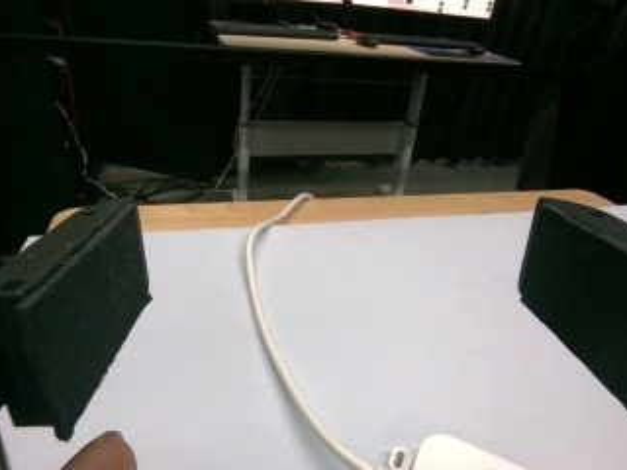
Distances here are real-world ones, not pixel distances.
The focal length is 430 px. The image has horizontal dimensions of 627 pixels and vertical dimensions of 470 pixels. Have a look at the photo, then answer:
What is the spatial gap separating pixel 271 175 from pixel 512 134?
1539 millimetres

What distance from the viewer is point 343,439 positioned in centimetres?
25.1

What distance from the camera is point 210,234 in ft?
1.427

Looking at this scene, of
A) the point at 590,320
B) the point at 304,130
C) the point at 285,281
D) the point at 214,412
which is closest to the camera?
the point at 590,320

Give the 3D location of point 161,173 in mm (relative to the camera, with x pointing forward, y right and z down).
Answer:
(2042, -741, -301)

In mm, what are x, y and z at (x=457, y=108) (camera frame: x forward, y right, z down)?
(2480, 832, -733)

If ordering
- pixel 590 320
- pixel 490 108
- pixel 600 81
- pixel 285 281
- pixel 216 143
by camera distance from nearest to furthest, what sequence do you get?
pixel 590 320 → pixel 285 281 → pixel 600 81 → pixel 216 143 → pixel 490 108

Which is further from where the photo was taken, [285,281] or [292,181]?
[292,181]

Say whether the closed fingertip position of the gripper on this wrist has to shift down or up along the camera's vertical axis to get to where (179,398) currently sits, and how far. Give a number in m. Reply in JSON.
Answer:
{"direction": "down", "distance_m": 0.095}

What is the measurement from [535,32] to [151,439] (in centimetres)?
272.9

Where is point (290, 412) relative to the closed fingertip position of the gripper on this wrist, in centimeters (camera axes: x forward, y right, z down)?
(14.9, -2.1, 10.3)

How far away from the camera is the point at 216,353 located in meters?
0.297

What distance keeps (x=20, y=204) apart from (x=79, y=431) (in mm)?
1408

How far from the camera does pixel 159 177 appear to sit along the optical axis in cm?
218.3

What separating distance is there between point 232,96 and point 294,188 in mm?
535

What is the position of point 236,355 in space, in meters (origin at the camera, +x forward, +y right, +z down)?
(0.297, -0.055, 0.085)

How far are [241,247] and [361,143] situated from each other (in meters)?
1.674

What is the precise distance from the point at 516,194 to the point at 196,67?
1506mm

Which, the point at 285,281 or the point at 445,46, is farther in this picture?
the point at 445,46

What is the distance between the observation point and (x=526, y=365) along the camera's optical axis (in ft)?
1.057

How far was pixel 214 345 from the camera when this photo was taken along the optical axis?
11.95 inches

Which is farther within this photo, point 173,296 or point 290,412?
point 173,296

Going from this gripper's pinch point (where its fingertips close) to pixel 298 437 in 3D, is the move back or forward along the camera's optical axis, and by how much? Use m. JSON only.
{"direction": "forward", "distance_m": 0.134}

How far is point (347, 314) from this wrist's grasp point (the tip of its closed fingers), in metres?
0.248

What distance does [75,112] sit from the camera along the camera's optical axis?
1.901m

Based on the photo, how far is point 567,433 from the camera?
0.896ft

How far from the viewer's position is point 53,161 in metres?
1.337
